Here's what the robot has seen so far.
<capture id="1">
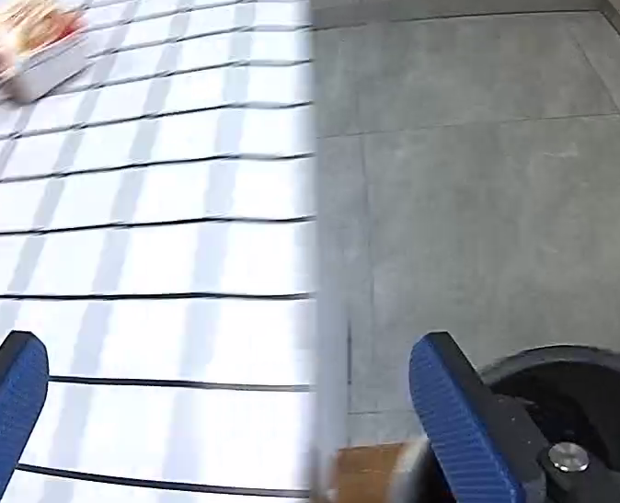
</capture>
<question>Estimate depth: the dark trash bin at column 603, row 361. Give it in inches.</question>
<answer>14.9</answer>
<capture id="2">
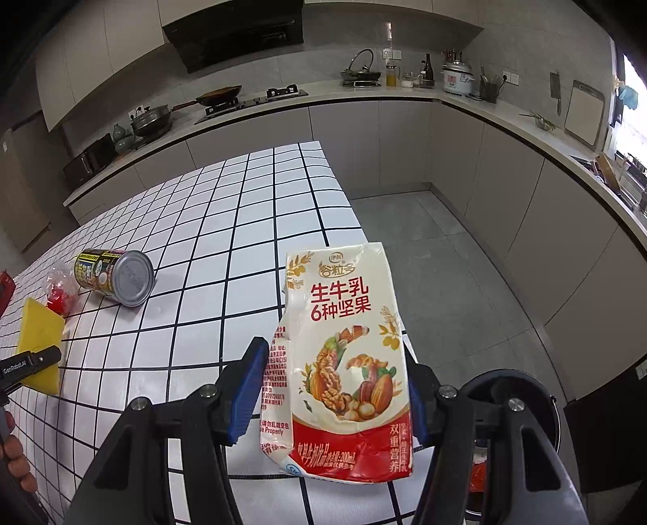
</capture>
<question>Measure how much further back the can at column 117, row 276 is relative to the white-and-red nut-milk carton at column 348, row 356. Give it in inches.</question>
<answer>2.8</answer>
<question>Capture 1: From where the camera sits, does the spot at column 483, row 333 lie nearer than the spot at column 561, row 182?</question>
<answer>yes</answer>
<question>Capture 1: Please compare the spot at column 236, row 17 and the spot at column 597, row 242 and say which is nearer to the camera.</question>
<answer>spot at column 236, row 17</answer>
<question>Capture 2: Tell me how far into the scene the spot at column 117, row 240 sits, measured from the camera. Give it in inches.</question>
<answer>11.4</answer>
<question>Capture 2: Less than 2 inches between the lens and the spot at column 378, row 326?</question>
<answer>no</answer>
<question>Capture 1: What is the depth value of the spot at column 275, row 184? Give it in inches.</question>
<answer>10.0</answer>
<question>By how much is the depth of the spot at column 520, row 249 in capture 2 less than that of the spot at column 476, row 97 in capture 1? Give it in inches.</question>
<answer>22.5</answer>
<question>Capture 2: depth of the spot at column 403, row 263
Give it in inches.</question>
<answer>53.2</answer>
